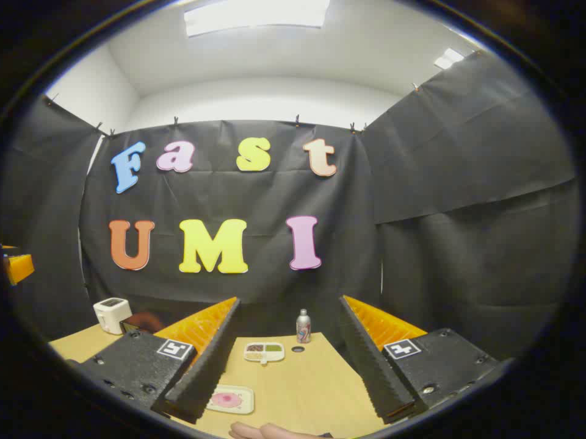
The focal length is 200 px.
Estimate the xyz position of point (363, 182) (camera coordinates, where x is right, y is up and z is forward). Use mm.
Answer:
(414, 247, 1078)

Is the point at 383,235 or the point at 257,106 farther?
the point at 257,106

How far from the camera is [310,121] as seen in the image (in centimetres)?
115.5

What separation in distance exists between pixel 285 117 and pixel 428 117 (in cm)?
88.2

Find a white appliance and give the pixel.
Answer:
(112, 314)

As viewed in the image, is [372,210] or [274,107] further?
[274,107]

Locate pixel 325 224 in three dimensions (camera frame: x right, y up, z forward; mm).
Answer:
(168, -26, 994)

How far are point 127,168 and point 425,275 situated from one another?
1605mm

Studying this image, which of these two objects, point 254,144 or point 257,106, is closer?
point 254,144

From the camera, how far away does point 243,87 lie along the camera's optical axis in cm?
156.5

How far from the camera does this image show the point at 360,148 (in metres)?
1.14

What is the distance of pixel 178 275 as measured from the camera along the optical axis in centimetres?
80.1

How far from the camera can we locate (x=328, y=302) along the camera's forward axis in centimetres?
93.2

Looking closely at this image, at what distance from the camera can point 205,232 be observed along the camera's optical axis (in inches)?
34.97

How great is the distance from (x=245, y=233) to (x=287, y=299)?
0.43 meters

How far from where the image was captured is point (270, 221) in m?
0.96

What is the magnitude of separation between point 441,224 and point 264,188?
0.86 m

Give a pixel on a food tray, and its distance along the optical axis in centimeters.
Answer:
(264, 350), 61.3 centimeters

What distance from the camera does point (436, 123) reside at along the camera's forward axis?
580 mm
